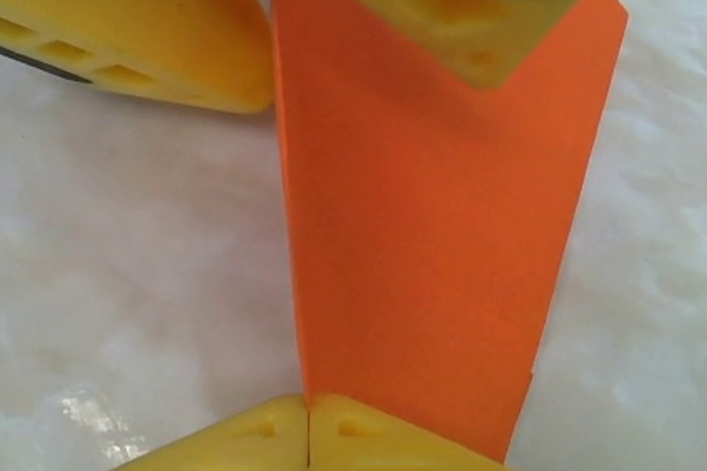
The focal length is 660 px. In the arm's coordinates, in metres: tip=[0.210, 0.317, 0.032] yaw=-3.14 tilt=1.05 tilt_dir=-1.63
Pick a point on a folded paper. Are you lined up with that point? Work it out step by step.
Folded paper: pixel (441, 227)
Spot straight below the gripper: (296, 464)
Error right in the image: about 0.030 m
Error up in the image: about 0.045 m
Image right, in the arm's axes = (cos(yaw), sin(yaw)) = (cos(-3.14), sin(-3.14)) = (-1.000, -0.002)
Image up, in the arm's axes = (-sin(yaw), cos(yaw)) = (0.002, -1.000)
Move = error right * image right + error up * image up = 0.030 * (-1.000, -0.002) + 0.045 * (0.002, -1.000) = (-0.030, -0.045) m
New position = tip + move = (0.210, 0.317) + (-0.030, -0.045) = (0.180, 0.272) m
Length of the move = sqrt((-0.030)^2 + (-0.045)^2) = 0.054 m
Lined up (within 0.02 m)? 0.054 >= 0.02, so no
